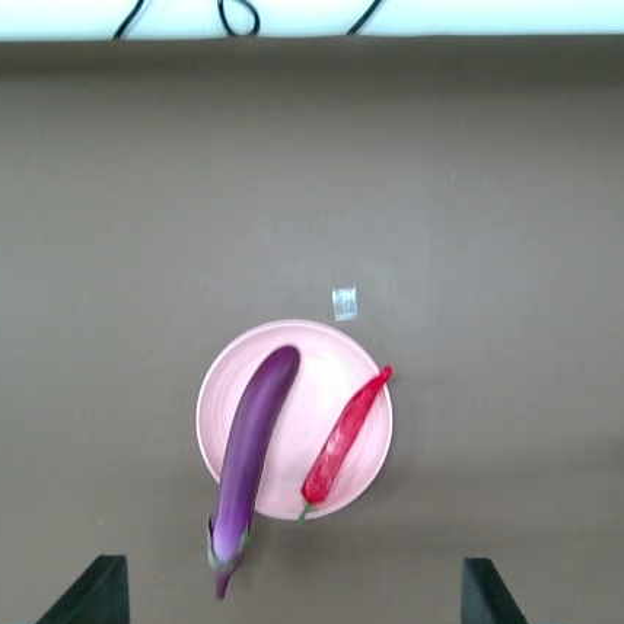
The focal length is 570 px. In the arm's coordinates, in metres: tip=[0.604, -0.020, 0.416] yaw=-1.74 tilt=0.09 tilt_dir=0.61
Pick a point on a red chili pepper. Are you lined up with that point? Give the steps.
Red chili pepper: pixel (349, 423)
Going straight down, the gripper lands at: (348, 409)
Error right in the picture ≈ 0.000 m
Error up in the picture ≈ -0.013 m
Picture right, in the arm's axes = (cos(yaw), sin(yaw)) = (cos(-1.74), sin(-1.74)) = (-0.168, -0.986)
Picture up, in the arm's axes = (-sin(yaw), cos(yaw)) = (0.986, -0.168)
Move = error right * picture right + error up * picture up = 0.000 * (-0.168, -0.986) + (-0.013) * (0.986, -0.168) = (-0.013, 0.002) m
New position = tip + move = (0.604, -0.020) + (-0.013, 0.002) = (0.591, -0.018) m
Length of the move = sqrt((-0.013)^2 + 0.002^2) = 0.013 m
Lined up (within 0.02 m)? 0.013 < 0.02, so yes
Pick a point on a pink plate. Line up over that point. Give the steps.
Pink plate: pixel (336, 368)
Going straight down, the gripper lands at: (348, 409)
Error right in the picture ≈ -0.013 m
Error up in the picture ≈ 0.040 m
Picture right, in the arm's axes = (cos(yaw), sin(yaw)) = (cos(-1.74), sin(-1.74)) = (-0.168, -0.986)
Picture up, in the arm's axes = (-sin(yaw), cos(yaw)) = (0.986, -0.168)
Move = error right * picture right + error up * picture up = -0.013 * (-0.168, -0.986) + 0.040 * (0.986, -0.168) = (0.042, 0.006) m
New position = tip + move = (0.604, -0.020) + (0.042, 0.006) = (0.646, -0.014) m
Length of the move = sqrt(0.042^2 + 0.006^2) = 0.042 m
Lined up before the move (within 0.02 m)? 0.042 >= 0.02, so no
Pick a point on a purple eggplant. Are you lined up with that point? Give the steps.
Purple eggplant: pixel (261, 401)
Going straight down, the gripper lands at: (348, 409)
Error right in the picture ≈ -0.082 m
Error up in the picture ≈ 0.011 m
Picture right, in the arm's axes = (cos(yaw), sin(yaw)) = (cos(-1.74), sin(-1.74)) = (-0.168, -0.986)
Picture up, in the arm's axes = (-sin(yaw), cos(yaw)) = (0.986, -0.168)
Move = error right * picture right + error up * picture up = -0.082 * (-0.168, -0.986) + 0.011 * (0.986, -0.168) = (0.025, 0.079) m
New position = tip + move = (0.604, -0.020) + (0.025, 0.079) = (0.629, 0.059) m
Length of the move = sqrt(0.025^2 + 0.079^2) = 0.083 m
Lined up (within 0.02 m)? 0.083 >= 0.02, so no
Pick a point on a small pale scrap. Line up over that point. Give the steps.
Small pale scrap: pixel (346, 295)
Going straight down, the gripper lands at: (348, 409)
Error right in the picture ≈ -0.001 m
Error up in the picture ≈ 0.114 m
Picture right, in the arm's axes = (cos(yaw), sin(yaw)) = (cos(-1.74), sin(-1.74)) = (-0.168, -0.986)
Picture up, in the arm's axes = (-sin(yaw), cos(yaw)) = (0.986, -0.168)
Move = error right * picture right + error up * picture up = -0.001 * (-0.168, -0.986) + 0.114 * (0.986, -0.168) = (0.113, -0.018) m
New position = tip + move = (0.604, -0.020) + (0.113, -0.018) = (0.717, -0.038) m
Length of the move = sqrt(0.113^2 + (-0.018)^2) = 0.114 m
Lined up before the move (within 0.02 m)? 0.114 >= 0.02, so no
